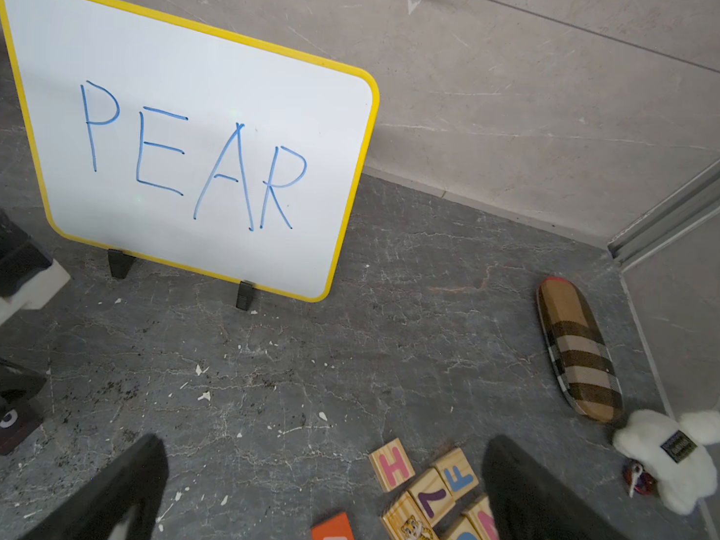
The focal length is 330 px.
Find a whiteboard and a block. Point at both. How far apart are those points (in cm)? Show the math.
Whiteboard: pixel (199, 133), depth ≈ 28.2 cm
Block: pixel (392, 465), depth ≈ 29.0 cm
Difference in the image plane ≈ 31.8 cm
Depth difference = 29.0 - 28.2 = 0.8 cm
Distance = √(difference in the image plane² + depth difference²) = √(31.8² + 0.8²) = 31.8 cm
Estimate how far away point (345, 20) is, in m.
0.401
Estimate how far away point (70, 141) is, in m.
0.295
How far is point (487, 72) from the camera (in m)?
0.410
